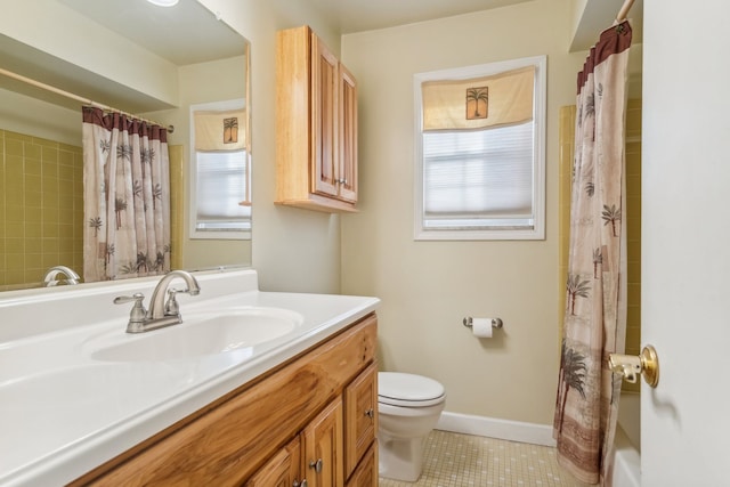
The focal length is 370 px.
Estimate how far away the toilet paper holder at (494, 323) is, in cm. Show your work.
Endpoints: (462, 322), (503, 323)
Actual size ≈ 23.9 cm
Apparent size = √((503 − 462)² + (323 − 322)²) = 41 px
Depth = focal length × actual size ÷ apparent size = 370 × 23.9 ÷ 41 = 215.7 cm
